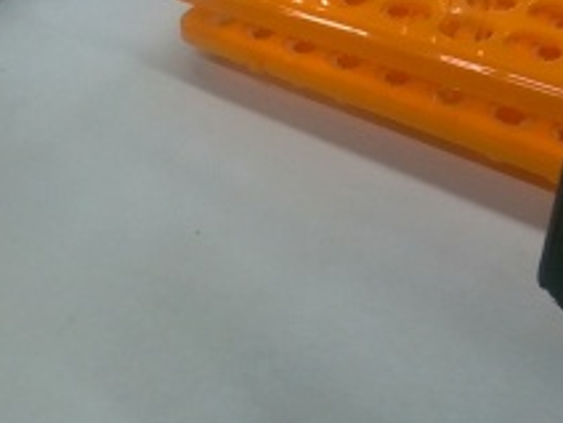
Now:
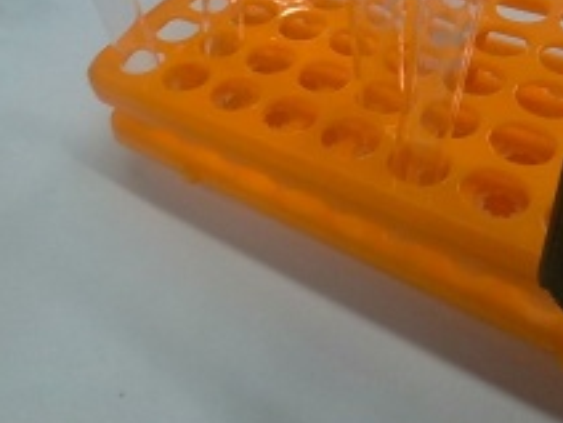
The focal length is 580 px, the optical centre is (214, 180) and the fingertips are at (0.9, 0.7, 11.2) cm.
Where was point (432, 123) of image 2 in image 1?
[478, 1]
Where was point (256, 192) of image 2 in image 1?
[315, 74]
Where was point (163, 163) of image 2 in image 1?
[228, 59]
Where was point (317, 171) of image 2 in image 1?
[373, 43]
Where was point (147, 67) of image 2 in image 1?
out of view
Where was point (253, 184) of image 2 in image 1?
[312, 67]
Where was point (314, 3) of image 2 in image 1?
out of view
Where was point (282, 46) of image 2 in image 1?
out of view
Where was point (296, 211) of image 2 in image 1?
[350, 87]
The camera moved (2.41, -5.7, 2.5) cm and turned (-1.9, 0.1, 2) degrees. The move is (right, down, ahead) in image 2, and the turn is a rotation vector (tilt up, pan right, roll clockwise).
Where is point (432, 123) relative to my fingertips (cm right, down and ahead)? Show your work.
Match in image 1: (478, 1)
Lens distortion: small
Corrected for the turn = (478, 1) rotated by (1.9, -0.1, -2) degrees = (473, -29)
Parallax in y = -29 - 123 = -152 px
Pixels from centre = -29 - 180 = -209 px
Depth = (focal length * move down - pixels from centre * move ahead) / parallax = (580 * (-5.7) - (-209) * 2.5) / (-152) = (-3306 - (-522.5)) / (-152) = -2783.5 / (-152) = 18.3 cm
Right of the camera = (x - centre x) * depth / focal length = (432 - 214) * 18.3 / 580 = 6.9 cm
Down from the camera = (y - centre y) * depth / focal length = (123 - 180) * 18.3 / 580 = -1.8 cm
Offset = (right, down, depth) - fingertips = (6.9, -1.8, 18.3) - (0.9, 0.7, 11.2) = (6.0, -2.5, 7.1) cm
Would closing now pinch that exact spot? no
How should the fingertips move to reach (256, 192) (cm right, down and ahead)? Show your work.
Match in image 1: (315, 74)
Lens distortion: small
Corrected for the turn = (315, 74) rotated by (1.9, -0.1, -2) degrees = (311, 51)
Parallax in y = 51 - 192 = -141 px
Pixels from centre = 51 - 180 = -129 px
Depth = (focal length * move down - pixels from centre * move ahead) / parallax = (580 * (-5.7) - (-129) * 2.5) / (-141) = (-3306 - (-322.5)) / (-141) = -2983.5 / (-141) = 21.2 cm
Right of the camera = (x - centre x) * depth / focal length = (256 - 214) * 21.2 / 580 = 1.5 cm
Down from the camera = (y - centre y) * depth / focal length = (192 - 180) * 21.2 / 580 = 0.4 cm
Offset = (right, down, depth) - fingertips = (1.5, 0.4, 21.2) - (0.9, 0.7, 11.2) = (0.6, -0.3, 10.0) cm
Would closing now pinch that exact spot? no
